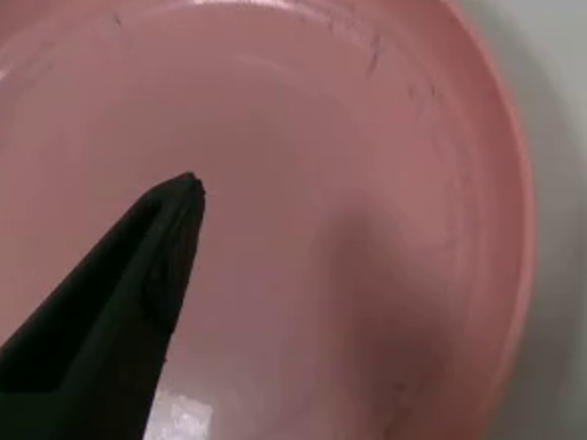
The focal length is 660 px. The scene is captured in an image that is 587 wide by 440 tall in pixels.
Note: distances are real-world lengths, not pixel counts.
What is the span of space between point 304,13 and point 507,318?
3.78 inches

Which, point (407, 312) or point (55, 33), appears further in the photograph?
point (55, 33)

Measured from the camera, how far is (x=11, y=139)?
0.197 m

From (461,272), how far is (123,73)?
0.362 ft

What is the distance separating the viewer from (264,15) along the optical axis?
17.7cm

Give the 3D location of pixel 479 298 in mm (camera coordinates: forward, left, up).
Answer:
(135, -39, -17)

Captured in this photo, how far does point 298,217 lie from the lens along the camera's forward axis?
164 millimetres

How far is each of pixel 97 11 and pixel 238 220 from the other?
7.4 cm

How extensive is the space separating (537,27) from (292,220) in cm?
7.9

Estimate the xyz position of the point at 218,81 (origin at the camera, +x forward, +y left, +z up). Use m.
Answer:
(0.180, 0.020, 0.037)

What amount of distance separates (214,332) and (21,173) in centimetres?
7.5

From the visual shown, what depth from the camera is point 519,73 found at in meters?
0.156

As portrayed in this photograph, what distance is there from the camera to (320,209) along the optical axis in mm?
162

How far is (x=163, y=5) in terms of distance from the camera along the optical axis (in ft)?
0.615

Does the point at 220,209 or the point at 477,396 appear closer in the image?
the point at 477,396

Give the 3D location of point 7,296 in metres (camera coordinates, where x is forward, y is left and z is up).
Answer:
(0.184, 0.073, -0.020)

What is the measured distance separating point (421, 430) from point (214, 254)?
6.8cm

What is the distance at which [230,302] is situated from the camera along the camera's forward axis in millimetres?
163

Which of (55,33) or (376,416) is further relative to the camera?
(55,33)

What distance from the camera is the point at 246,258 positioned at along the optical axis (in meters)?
0.165

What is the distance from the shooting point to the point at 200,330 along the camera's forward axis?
164 mm
